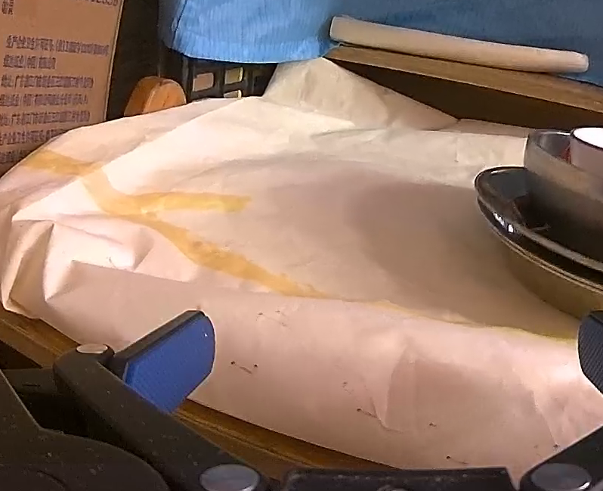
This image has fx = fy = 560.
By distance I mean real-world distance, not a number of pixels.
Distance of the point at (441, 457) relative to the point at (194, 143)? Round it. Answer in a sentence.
The direct distance between the point at (194, 143) and the point at (441, 457) works out to 24 cm.
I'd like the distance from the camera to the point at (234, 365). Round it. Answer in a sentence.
The point at (234, 365) sits 17 cm from the camera.
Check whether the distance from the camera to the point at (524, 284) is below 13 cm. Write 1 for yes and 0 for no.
0
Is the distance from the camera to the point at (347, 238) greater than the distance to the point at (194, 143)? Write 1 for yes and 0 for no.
0
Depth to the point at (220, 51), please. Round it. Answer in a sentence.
The picture puts the point at (220, 51) at a depth of 40 cm.
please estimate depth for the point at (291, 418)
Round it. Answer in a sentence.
The picture puts the point at (291, 418) at a depth of 17 cm.
